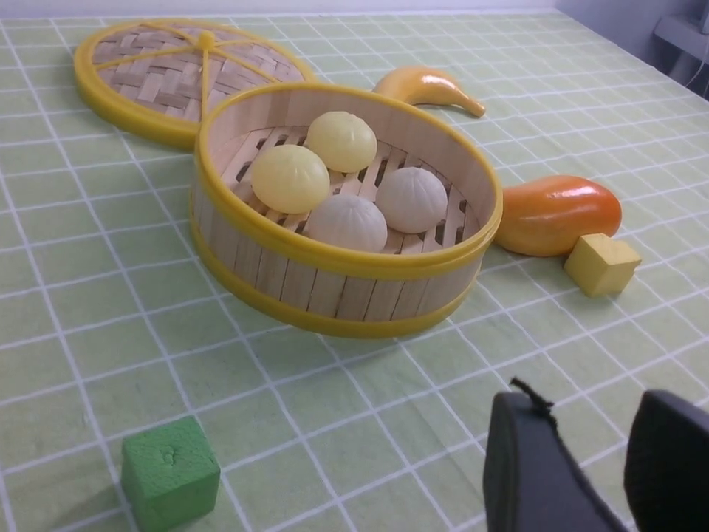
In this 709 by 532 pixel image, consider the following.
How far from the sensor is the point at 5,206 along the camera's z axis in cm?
44.0

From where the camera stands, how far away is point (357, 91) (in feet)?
1.838

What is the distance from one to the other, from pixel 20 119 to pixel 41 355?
0.247 m

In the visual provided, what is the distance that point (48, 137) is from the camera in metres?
0.510

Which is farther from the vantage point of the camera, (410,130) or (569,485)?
(410,130)

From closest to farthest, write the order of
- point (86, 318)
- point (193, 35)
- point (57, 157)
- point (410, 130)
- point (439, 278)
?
point (86, 318) → point (439, 278) → point (57, 157) → point (410, 130) → point (193, 35)

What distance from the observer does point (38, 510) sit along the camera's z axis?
0.298 meters

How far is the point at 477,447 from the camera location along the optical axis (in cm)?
38.5

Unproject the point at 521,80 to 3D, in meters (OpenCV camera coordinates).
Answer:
(0.204, -0.227, 0.831)

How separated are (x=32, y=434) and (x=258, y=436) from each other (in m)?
0.112

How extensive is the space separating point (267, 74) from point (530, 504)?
58.3 centimetres

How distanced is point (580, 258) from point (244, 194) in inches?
10.41

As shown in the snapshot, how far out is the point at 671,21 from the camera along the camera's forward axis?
130.3 cm

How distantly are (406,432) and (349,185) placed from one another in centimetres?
21.0

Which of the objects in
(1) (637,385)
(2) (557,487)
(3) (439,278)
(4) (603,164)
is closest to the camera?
(2) (557,487)

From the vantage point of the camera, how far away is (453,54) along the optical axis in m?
0.847

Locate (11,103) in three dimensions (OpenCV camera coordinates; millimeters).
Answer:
(-277, -131, 532)

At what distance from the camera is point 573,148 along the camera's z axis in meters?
0.722

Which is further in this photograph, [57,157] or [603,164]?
[603,164]

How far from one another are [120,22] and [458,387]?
0.531 metres

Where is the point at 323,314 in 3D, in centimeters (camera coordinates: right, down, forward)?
(-2.0, 3.0, 41.7)

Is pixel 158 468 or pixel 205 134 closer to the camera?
pixel 158 468

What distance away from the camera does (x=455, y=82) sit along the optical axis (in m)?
0.716
